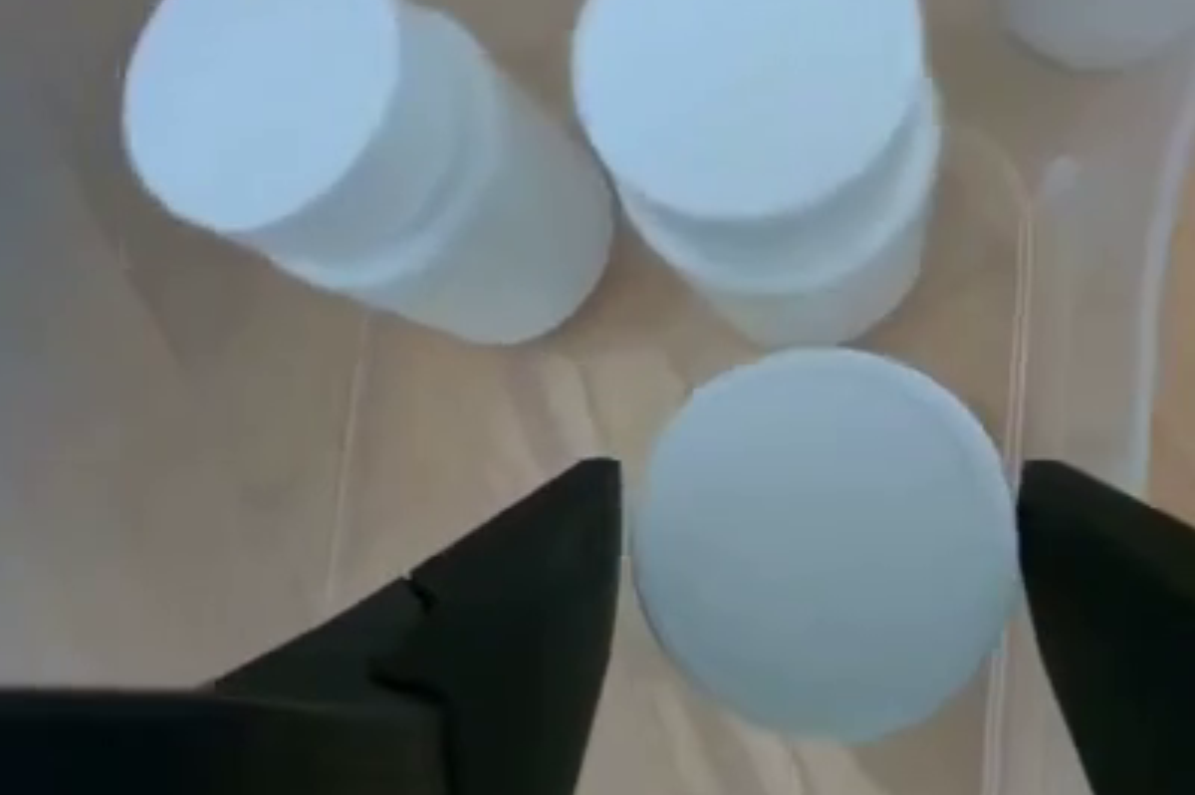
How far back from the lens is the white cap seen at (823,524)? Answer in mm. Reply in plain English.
The white cap seen at (823,524) sits 88 mm from the camera.
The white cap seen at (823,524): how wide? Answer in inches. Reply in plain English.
Edge to edge, the white cap seen at (823,524) spans 1.4 in.
